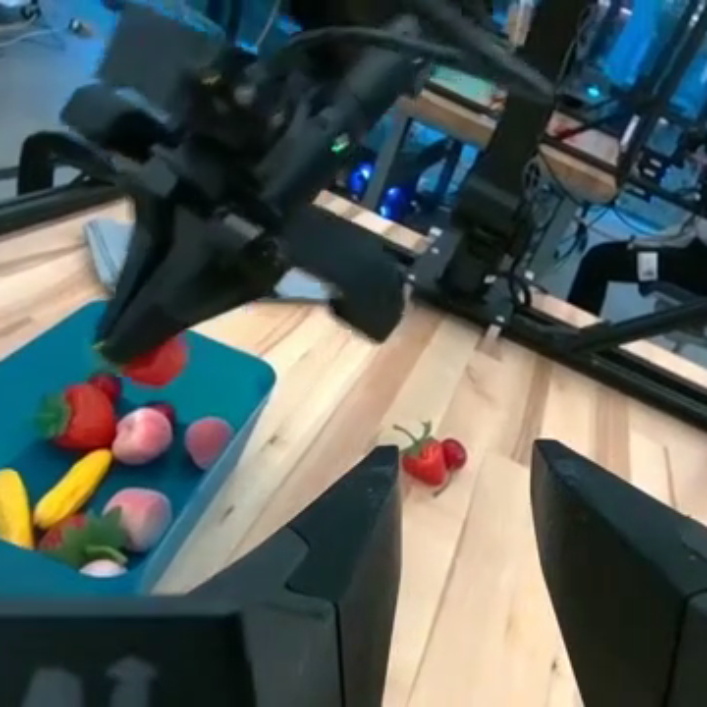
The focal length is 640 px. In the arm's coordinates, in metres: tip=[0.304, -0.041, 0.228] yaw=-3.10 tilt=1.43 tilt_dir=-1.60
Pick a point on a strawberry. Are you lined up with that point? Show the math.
Strawberry: at (81, 415)
Where the gripper would land if it went straight down: below the image
Gap right in the image ~ -0.128 m
Gap up in the image ~ 0.218 m
Image right, in the arm's axes = (cos(yaw), sin(yaw)) = (cos(-3.10), sin(-3.10)) = (-0.999, -0.042)
Image up, in the arm's axes = (-sin(yaw), cos(yaw)) = (0.042, -0.999)
Move = gap right * image right + gap up * image up = -0.128 * (-0.999, -0.042) + 0.218 * (0.042, -0.999) = (0.137, -0.212) m
New position = tip + move = (0.304, -0.041) + (0.137, -0.212) = (0.441, -0.253) m
Length of the move = sqrt(0.137**2 + (-0.212)**2) = 0.252 m
Lined up (within 0.02 m)? 0.252 >= 0.02, so no
